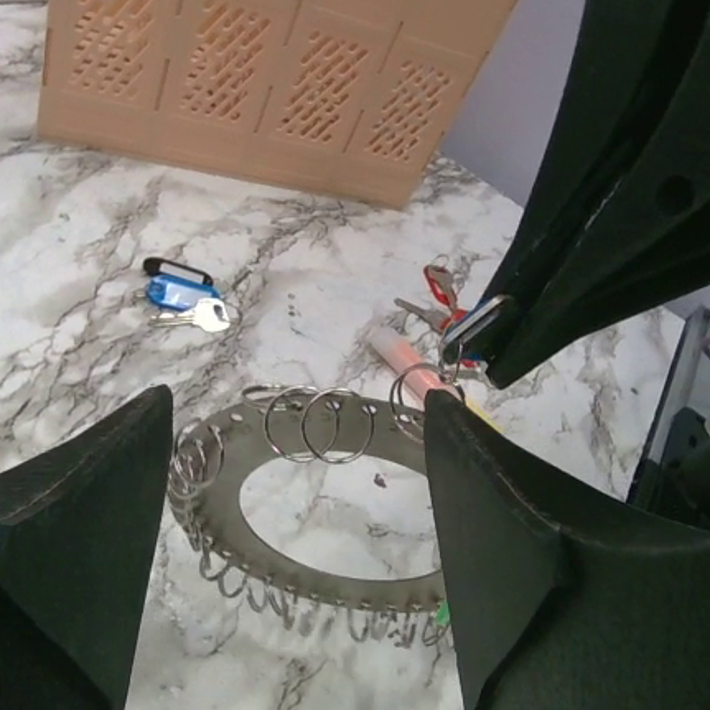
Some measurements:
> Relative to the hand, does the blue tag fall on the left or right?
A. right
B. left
B
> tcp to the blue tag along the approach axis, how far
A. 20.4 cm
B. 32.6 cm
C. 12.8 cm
A
